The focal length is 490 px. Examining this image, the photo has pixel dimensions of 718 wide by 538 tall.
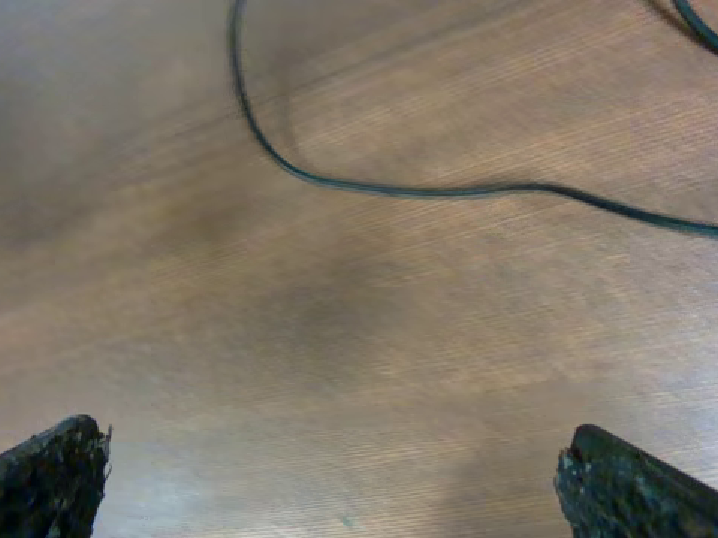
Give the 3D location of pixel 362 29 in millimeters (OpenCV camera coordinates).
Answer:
(2, -146, 295)

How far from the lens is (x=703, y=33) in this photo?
0.228m

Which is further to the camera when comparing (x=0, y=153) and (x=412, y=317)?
(x=0, y=153)

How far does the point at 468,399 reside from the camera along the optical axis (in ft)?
0.794

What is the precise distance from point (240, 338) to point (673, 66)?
0.267m

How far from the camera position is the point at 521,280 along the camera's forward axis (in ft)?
0.793

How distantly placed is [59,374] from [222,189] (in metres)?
0.186

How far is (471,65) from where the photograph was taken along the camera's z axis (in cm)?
26.6

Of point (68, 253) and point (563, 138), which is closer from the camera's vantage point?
point (563, 138)

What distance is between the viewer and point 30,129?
40.1 centimetres

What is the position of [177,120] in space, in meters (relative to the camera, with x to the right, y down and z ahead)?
(-0.130, -0.106, 0.339)

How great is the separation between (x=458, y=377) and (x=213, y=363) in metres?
0.150

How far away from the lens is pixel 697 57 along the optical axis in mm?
228

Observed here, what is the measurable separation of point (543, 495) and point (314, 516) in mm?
118

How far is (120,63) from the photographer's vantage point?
1.219ft

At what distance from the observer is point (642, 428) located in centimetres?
21.5

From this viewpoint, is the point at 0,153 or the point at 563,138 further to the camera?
the point at 0,153

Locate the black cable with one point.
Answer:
(492,190)
